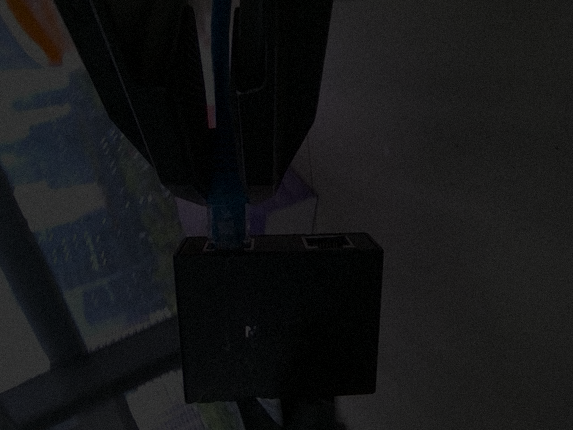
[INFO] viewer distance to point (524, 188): 0.175 metres
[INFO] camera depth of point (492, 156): 0.185 metres
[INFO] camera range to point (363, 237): 0.107 metres
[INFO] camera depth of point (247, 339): 0.105 metres
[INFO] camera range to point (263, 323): 0.103 metres
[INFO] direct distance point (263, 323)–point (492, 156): 0.154 metres
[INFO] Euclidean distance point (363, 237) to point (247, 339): 0.046 metres
